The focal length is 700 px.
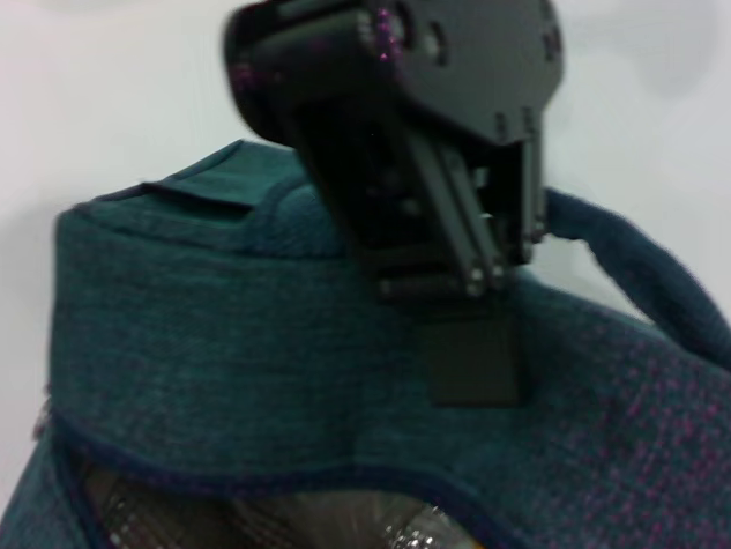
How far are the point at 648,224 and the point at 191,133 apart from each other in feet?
0.798

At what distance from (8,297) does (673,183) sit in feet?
1.115

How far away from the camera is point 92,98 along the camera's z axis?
380 millimetres

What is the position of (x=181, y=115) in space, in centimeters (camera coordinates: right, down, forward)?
(-9.7, -8.4, 37.4)

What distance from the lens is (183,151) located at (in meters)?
0.367

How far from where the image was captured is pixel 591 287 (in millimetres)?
349

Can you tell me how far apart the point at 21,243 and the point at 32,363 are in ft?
0.206

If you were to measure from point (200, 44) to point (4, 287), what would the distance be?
16.3 cm

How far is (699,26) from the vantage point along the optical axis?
40.3cm

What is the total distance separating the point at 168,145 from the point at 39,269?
0.290 feet

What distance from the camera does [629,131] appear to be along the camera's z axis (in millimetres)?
380

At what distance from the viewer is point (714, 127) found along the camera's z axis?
0.384 metres

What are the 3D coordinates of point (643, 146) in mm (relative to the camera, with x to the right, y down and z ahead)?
(150, -69, 378)

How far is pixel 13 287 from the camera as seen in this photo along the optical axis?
1.115 feet

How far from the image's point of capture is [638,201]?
0.367 metres

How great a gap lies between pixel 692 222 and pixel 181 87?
0.914ft

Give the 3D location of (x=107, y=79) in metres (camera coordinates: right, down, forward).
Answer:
(-0.139, -0.105, 0.383)

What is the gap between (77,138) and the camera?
0.372 metres
